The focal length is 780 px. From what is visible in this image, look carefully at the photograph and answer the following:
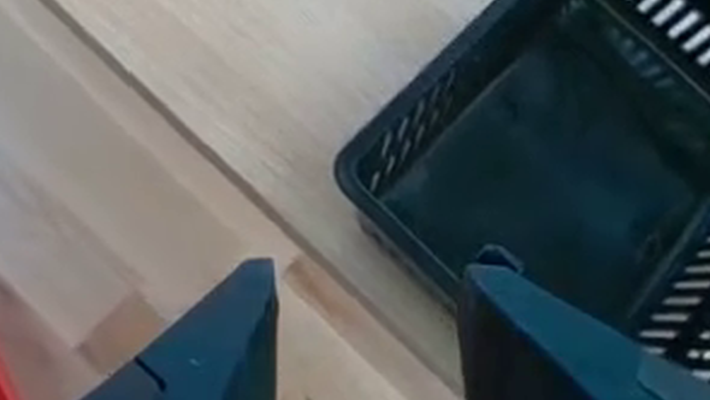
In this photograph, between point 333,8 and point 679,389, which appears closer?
point 679,389

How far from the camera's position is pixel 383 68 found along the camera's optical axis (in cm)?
26.0

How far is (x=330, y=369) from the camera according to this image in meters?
0.38

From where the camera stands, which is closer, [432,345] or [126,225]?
[432,345]

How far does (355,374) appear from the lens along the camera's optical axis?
378mm

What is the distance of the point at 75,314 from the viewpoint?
35.3 cm

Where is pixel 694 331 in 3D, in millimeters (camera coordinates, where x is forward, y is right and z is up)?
(239, 99, -38)

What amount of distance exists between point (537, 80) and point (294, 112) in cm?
8.7

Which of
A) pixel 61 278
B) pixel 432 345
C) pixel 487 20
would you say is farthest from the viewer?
pixel 61 278

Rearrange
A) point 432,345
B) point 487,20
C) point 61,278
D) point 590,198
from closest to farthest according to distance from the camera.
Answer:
point 487,20 → point 432,345 → point 590,198 → point 61,278

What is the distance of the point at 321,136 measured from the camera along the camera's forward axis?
249mm

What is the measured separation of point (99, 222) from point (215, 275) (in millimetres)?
61

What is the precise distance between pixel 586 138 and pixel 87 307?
229 mm

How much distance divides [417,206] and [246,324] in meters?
0.17

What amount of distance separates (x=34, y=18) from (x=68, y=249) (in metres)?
0.12

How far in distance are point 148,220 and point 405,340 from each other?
0.579 ft

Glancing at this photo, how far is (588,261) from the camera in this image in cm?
26.3

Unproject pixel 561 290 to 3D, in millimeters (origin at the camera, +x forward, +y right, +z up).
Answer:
(259, 66, -29)

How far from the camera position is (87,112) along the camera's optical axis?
379 millimetres

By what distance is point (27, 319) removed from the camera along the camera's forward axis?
1.137 feet

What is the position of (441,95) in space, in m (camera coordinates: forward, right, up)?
(0.226, 0.024, 0.030)

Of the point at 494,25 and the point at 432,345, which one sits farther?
the point at 432,345

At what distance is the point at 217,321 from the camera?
0.08 m
